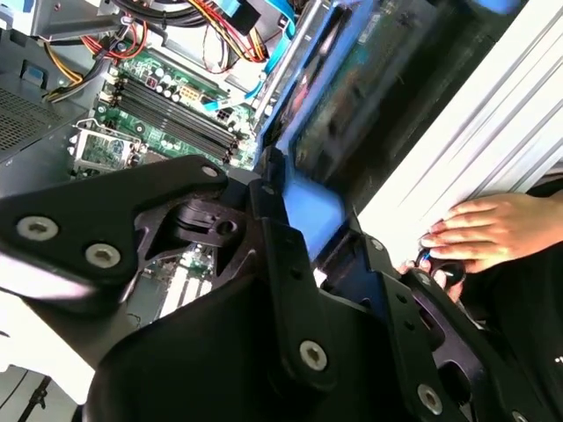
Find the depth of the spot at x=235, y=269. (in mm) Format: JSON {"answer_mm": 103}
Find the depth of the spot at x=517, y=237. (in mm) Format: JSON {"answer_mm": 438}
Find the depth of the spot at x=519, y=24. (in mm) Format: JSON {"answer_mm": 359}
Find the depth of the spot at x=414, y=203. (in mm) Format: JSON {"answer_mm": 468}
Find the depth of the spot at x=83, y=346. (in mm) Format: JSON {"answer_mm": 61}
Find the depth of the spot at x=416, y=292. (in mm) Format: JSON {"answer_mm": 113}
